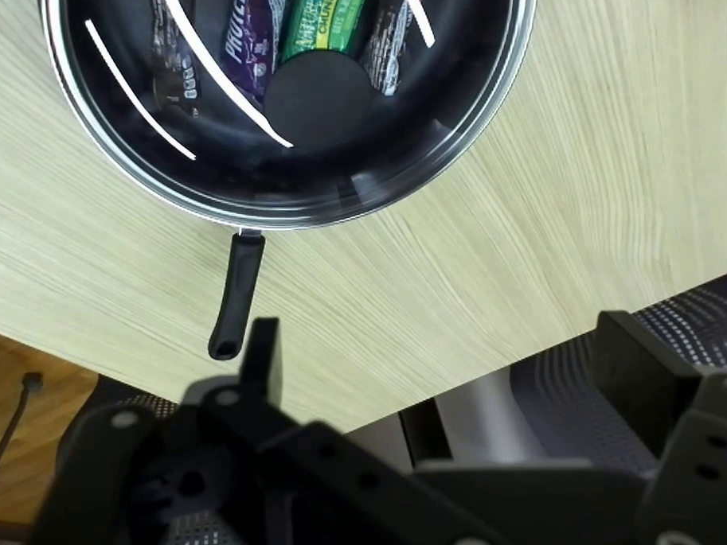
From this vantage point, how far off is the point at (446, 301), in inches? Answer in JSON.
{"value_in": 28.2}
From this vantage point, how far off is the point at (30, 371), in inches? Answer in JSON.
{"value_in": 77.0}
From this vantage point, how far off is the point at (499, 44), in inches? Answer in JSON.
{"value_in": 14.8}
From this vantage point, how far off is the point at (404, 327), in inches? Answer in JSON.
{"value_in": 29.3}
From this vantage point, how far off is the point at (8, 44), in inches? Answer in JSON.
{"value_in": 14.1}
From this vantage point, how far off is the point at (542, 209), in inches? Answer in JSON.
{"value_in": 24.2}
